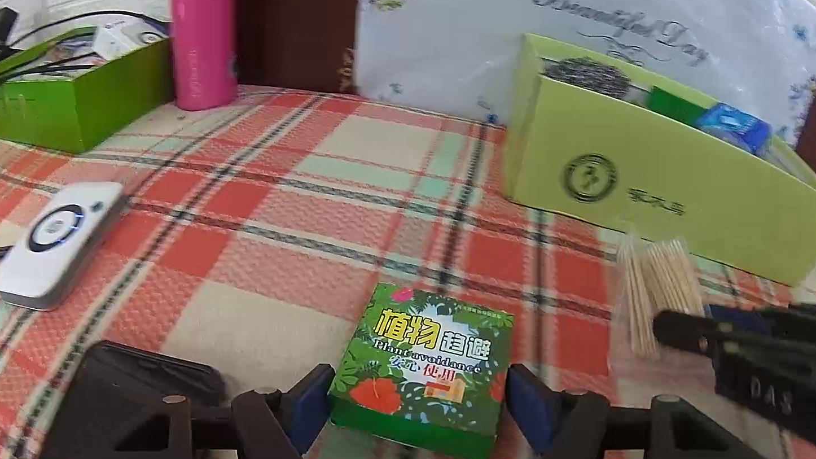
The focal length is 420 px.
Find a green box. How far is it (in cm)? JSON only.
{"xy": [421, 371], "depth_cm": 13.8}
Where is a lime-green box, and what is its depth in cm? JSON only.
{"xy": [127, 95], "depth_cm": 28.4}
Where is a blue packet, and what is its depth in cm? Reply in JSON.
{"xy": [723, 121], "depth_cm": 24.9}
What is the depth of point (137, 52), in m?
0.275
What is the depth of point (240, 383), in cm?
15.2
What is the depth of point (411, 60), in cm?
35.8
